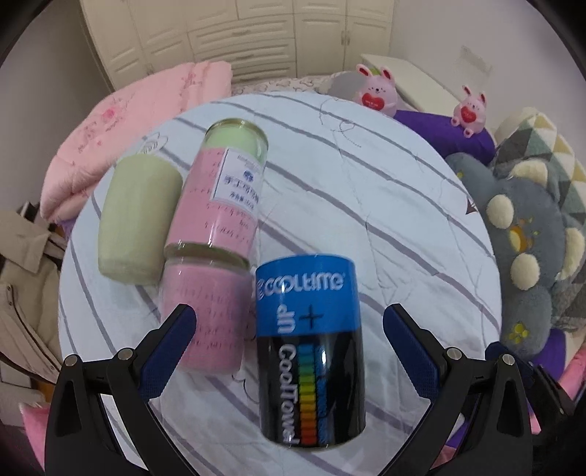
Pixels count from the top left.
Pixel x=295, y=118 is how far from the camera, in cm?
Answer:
Somewhere near 27.8 cm.
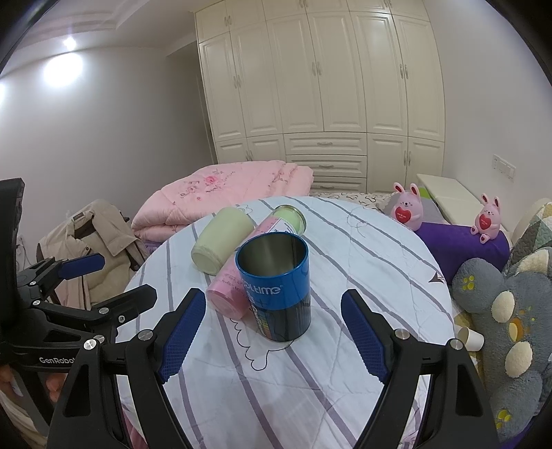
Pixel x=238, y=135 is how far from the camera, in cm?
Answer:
Somewhere near 204.6 cm.
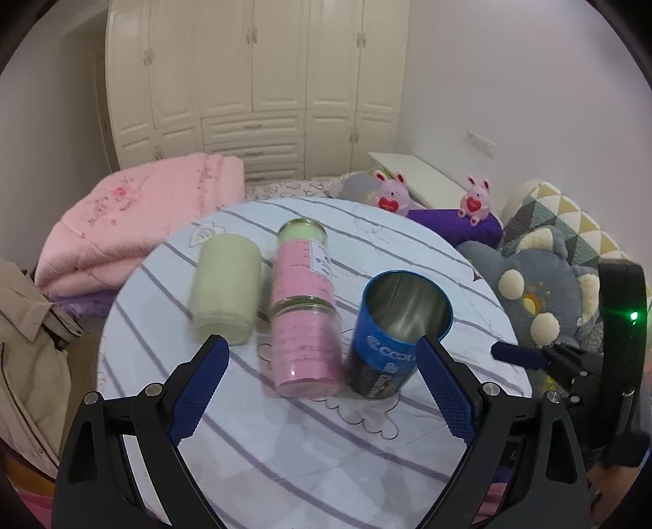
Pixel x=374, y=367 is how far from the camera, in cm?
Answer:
Somewhere near 16.9 cm.
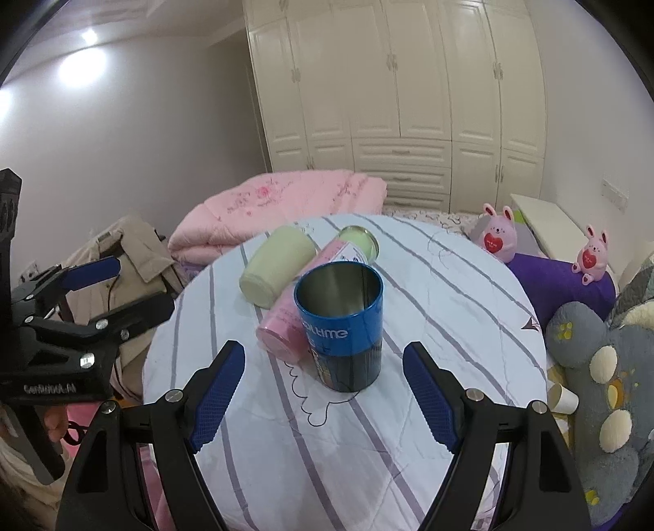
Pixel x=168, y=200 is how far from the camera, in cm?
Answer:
Somewhere near 218.3 cm.
